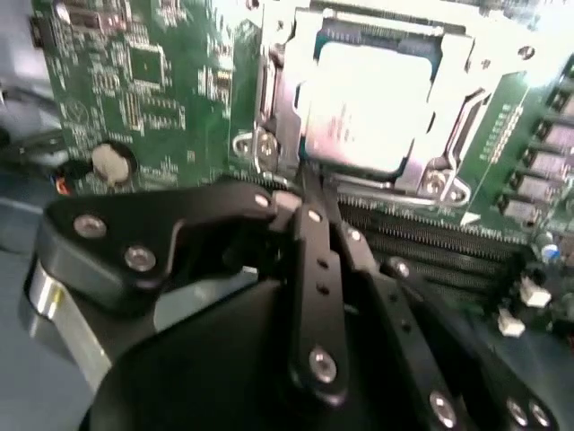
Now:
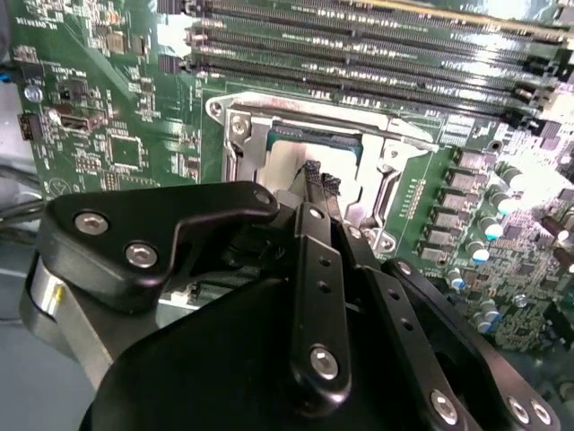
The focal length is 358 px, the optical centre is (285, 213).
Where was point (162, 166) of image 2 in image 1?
[188, 85]
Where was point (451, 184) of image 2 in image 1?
[563, 112]
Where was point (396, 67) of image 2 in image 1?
out of view
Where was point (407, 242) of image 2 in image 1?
[486, 195]
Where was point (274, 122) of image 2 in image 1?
[326, 20]
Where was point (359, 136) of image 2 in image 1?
[438, 38]
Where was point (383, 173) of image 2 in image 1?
[465, 96]
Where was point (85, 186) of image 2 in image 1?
[103, 110]
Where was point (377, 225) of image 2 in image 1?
[449, 167]
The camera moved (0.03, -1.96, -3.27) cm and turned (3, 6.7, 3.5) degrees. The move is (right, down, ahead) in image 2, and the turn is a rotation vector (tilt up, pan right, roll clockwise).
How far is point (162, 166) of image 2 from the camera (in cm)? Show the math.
In image 1: (188, 85)
Lens distortion: small
Without the rotation = (188, 85) rotated by (-3, -6.7, -3.5) degrees = (136, 109)
Parallax in y = 109 - 166 = -57 px
Pixels from centre = 109 - 213 = -104 px
Depth = (focal length * move down - pixels from centre * move ahead) / parallax = (358 * (-1.96) - (-104) * (-3.27)) / (-57) = (-701.68 - 340.08) / (-57) = -1041.76 / (-57) = 18.3 cm
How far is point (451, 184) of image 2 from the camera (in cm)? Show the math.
In image 1: (563, 112)
Lens distortion: small
Without the rotation = (563, 112) rotated by (-3, -6.7, -3.5) degrees = (493, 125)
Parallax in y = 125 - 184 = -59 px
Pixels from centre = 125 - 213 = -88 px
Depth = (focal length * move down - pixels from centre * move ahead) / parallax = (358 * (-1.96) - (-88) * (-3.27)) / (-59) = (-701.68 - 287.76) / (-59) = -989.44 / (-59) = 16.8 cm
